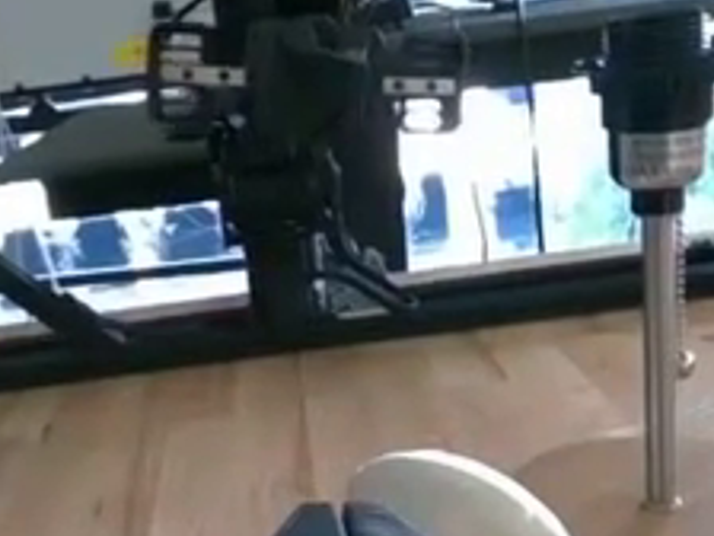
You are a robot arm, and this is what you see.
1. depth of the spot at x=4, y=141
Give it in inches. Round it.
114 inches
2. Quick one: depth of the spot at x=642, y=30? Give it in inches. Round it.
15 inches
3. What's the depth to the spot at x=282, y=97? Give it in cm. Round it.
56 centimetres
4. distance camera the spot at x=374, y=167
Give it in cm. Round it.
105 centimetres
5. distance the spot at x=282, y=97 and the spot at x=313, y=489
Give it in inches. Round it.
8 inches
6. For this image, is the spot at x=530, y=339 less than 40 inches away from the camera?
yes
